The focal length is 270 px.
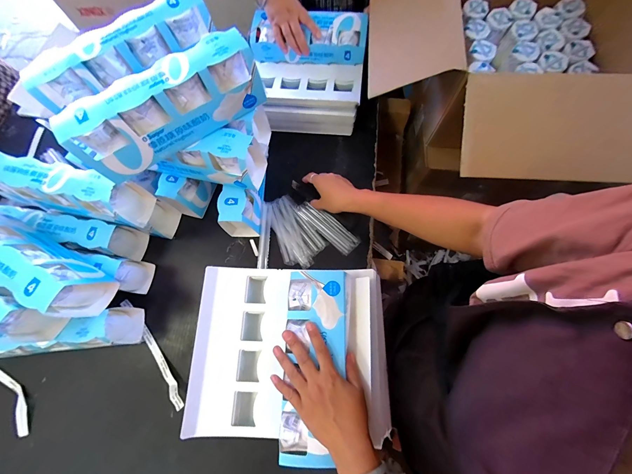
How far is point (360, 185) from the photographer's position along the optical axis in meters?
0.62

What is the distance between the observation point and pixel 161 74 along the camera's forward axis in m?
0.35

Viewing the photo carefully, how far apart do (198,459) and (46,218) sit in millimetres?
525

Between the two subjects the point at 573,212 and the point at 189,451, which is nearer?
the point at 573,212

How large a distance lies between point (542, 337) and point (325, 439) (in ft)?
0.94

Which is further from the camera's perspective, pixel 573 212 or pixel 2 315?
pixel 2 315

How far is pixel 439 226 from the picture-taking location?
42.3cm

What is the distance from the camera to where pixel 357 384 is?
392 millimetres

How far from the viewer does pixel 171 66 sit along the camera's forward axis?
0.35 m

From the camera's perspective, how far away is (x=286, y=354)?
420 mm

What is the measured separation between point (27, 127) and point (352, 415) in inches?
39.15

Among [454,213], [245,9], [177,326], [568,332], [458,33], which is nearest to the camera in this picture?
[568,332]

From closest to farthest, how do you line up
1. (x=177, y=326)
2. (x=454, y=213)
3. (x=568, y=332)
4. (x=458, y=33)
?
(x=568, y=332)
(x=454, y=213)
(x=458, y=33)
(x=177, y=326)

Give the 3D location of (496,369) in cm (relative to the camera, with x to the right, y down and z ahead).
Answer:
(16.5, 12.2, 24.8)

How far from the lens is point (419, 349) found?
407 mm

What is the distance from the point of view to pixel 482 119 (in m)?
0.47

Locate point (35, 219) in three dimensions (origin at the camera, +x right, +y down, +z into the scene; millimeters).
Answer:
(-535, -32, 516)

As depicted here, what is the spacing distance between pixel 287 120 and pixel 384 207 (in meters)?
0.33

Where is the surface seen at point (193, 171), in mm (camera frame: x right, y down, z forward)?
(-222, -119, 491)

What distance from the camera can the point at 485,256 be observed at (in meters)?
0.36

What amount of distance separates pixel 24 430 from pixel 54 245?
348mm

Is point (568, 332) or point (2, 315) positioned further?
point (2, 315)

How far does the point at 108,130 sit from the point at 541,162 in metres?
0.75
